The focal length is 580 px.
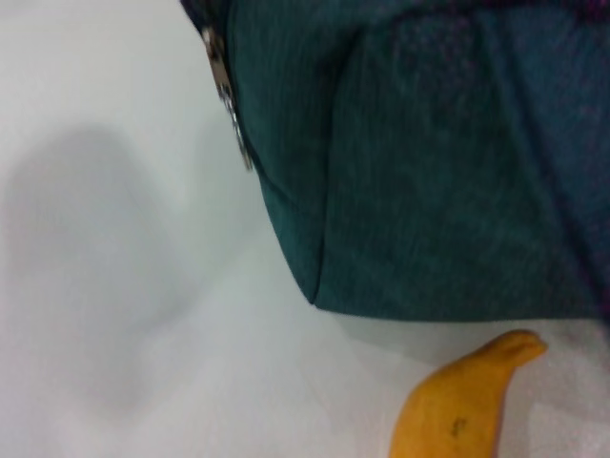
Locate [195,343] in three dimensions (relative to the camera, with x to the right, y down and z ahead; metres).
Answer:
(-0.055, 0.053, 0.274)

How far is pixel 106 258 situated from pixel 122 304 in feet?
0.093

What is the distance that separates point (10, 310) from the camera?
30.2 centimetres

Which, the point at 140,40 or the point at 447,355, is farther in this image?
the point at 140,40

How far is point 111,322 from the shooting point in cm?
28.8

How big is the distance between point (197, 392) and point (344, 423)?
0.069m

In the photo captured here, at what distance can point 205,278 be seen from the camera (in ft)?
0.935

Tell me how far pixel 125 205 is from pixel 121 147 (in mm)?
37

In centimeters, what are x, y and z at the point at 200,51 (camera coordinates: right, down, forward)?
(-6.5, -10.5, 34.1)

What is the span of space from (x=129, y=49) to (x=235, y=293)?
0.175 metres

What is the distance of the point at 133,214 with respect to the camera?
0.307 metres

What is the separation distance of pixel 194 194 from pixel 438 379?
0.154 meters

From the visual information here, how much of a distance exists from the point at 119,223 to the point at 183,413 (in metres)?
0.106

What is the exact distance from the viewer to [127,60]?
0.350 m

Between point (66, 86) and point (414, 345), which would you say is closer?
point (414, 345)

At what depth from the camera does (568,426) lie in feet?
0.755

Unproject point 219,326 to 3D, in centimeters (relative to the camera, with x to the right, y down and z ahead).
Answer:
(-4.4, 4.6, 27.5)

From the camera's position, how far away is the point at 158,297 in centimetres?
28.7

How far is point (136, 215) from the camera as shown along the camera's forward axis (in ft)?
1.006

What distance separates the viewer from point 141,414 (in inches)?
10.57
